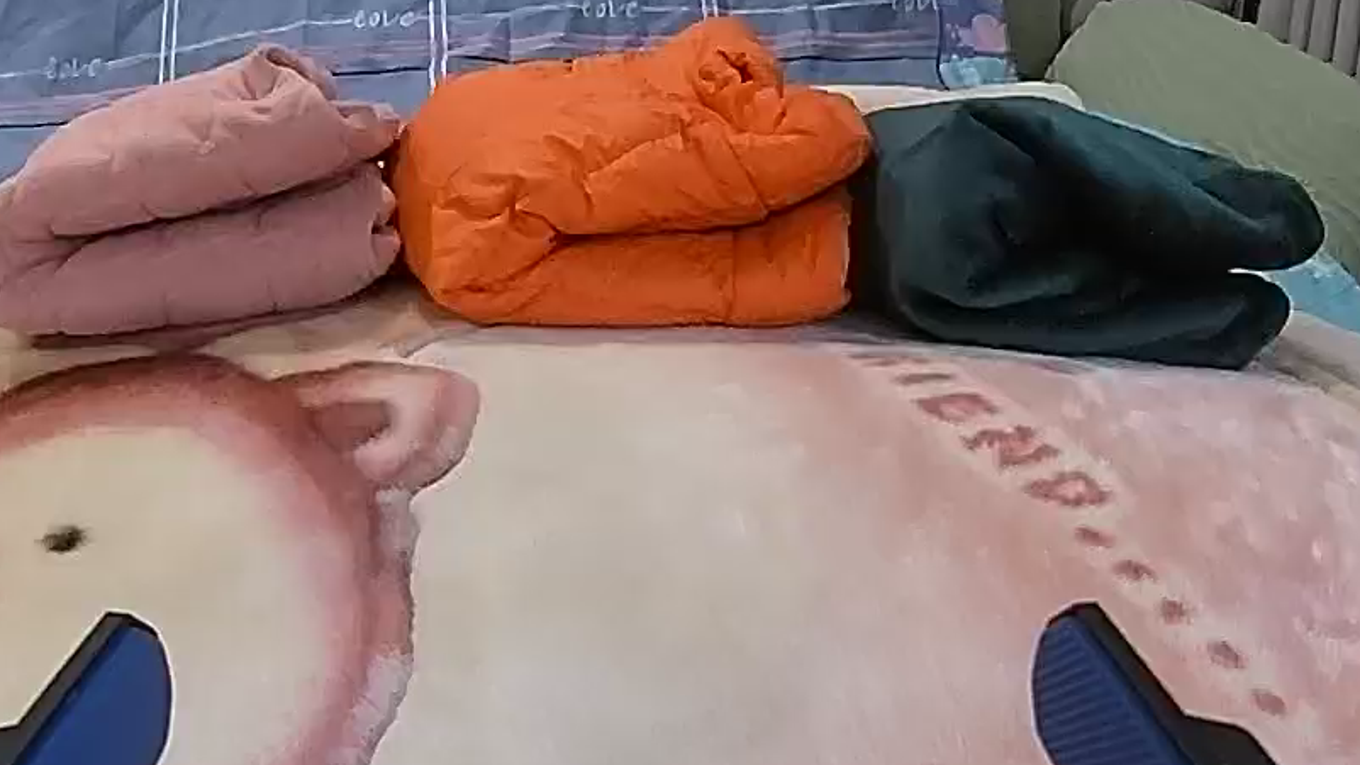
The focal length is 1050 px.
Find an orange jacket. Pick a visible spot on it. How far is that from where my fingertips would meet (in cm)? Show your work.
Where the fingertips would meet: at (616, 615), depth ~ 12.9 cm
Orange jacket: at (633, 194), depth ~ 48.2 cm
Forward = object depth - fingertip depth = 48.2 - 12.9 = 35.3 cm
Right of the fingertips ~ 1.1 cm
Down from the fingertips ~ -9.7 cm
Straight-line distance = sqrt(forward**2 + right**2 + down**2) = sqrt(35.3**2 + 1.1**2 + (-9.7)**2) = 36.6 cm
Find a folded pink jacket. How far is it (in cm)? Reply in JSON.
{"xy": [185, 219], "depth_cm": 48.7}
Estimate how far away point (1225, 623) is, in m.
0.29
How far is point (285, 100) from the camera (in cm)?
47.8
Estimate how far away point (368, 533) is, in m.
0.37
